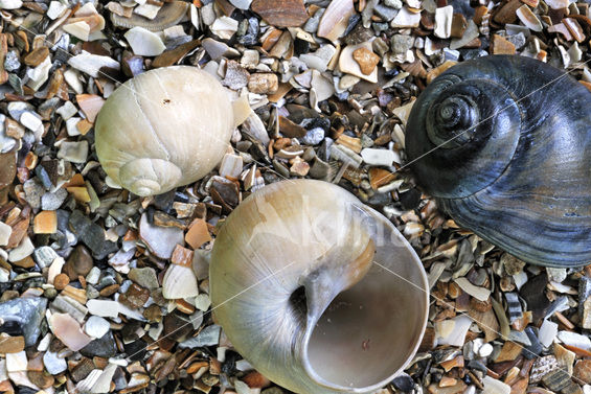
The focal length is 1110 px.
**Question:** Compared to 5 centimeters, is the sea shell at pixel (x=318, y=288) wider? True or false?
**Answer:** False.

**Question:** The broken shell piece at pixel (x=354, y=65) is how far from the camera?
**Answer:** 15.5 centimeters.

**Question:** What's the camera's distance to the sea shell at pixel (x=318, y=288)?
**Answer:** Somewhere near 13.3 centimeters.

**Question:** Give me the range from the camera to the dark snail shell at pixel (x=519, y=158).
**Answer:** Roughly 14.1 centimeters from the viewpoint.

